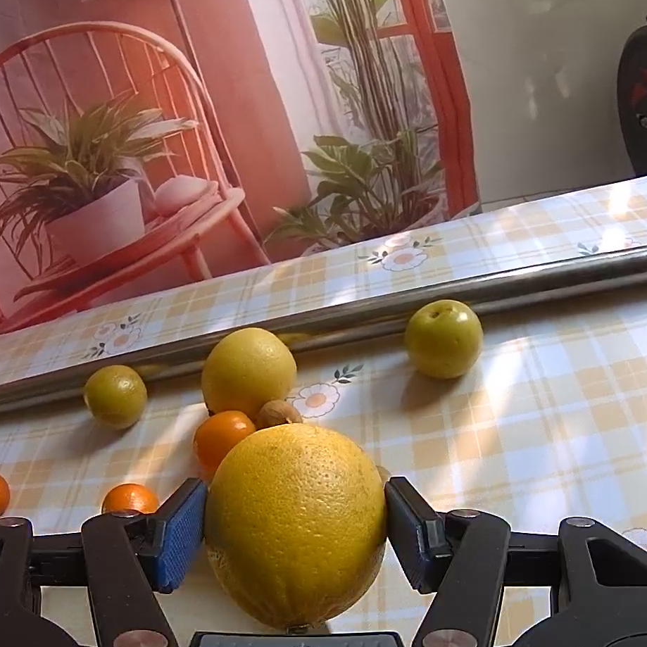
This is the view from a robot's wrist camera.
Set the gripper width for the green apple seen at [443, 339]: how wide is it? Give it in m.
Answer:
approximately 0.047m
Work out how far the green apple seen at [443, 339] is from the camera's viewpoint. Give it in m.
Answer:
approximately 0.293m
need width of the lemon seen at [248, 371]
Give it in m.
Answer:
approximately 0.061m
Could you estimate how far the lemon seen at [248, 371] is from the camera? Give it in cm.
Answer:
approximately 31.3cm
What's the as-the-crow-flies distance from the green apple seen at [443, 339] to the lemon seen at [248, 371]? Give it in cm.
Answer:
approximately 11.6cm
